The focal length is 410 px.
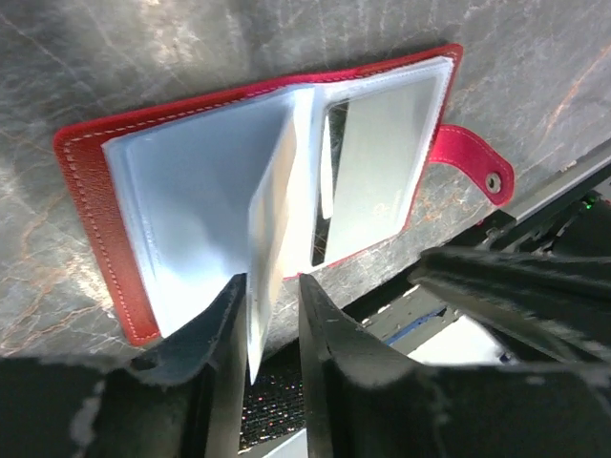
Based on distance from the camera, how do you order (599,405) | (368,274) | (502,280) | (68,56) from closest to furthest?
(599,405) → (68,56) → (502,280) → (368,274)

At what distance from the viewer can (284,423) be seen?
23.4 cm

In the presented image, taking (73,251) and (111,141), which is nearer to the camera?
(111,141)

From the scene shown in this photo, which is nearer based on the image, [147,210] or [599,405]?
[599,405]

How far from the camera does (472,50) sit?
0.612 feet

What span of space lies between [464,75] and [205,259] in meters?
0.144

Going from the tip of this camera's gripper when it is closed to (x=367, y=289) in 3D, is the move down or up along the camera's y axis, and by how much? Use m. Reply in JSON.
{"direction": "down", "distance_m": 0.021}

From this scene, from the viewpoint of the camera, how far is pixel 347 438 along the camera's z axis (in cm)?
6.1

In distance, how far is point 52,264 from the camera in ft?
0.431

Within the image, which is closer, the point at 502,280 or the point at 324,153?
the point at 502,280

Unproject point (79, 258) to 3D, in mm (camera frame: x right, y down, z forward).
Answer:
(-77, 10, 136)

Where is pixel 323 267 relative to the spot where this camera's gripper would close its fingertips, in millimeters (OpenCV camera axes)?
(20, 1, 62)

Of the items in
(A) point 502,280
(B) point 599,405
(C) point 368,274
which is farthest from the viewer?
(C) point 368,274

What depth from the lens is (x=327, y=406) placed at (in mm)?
79

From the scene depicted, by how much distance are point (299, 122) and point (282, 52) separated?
0.078 feet

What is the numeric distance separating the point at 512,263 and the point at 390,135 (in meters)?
0.077

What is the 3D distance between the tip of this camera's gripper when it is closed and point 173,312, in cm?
4.7

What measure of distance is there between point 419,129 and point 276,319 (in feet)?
0.413

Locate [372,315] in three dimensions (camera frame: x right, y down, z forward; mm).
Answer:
(48, 63, 305)

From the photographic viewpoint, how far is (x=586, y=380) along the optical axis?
1.34 inches

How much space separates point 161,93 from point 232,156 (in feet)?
0.098

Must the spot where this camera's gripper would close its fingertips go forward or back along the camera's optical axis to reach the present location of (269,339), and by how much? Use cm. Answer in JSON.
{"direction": "forward", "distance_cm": 9.5}

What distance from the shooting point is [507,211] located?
0.336 m

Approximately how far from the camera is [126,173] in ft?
0.378

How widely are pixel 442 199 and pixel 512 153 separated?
6.0cm

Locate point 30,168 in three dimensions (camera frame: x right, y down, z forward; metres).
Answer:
(-0.077, -0.017, 0.110)

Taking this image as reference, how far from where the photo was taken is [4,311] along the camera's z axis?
5.17 inches
